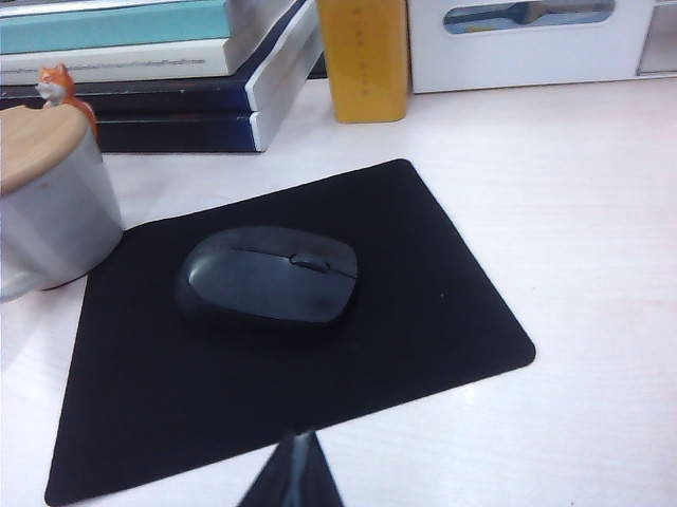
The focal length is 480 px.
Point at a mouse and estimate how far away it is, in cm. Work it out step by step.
Pixel: (257, 275)
Endpoints: (177, 277), (357, 277)
Size in pixels = 357 - 177 = 180 px
Real size: about 9.3 cm
Distance = focal length * real size / size in pixels = 480 * 9.3 / 180 = 24.8 cm
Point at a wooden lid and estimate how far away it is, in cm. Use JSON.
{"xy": [38, 136], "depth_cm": 26.7}
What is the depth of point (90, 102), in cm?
40.1
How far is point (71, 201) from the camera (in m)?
0.27
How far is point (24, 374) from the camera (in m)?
0.25
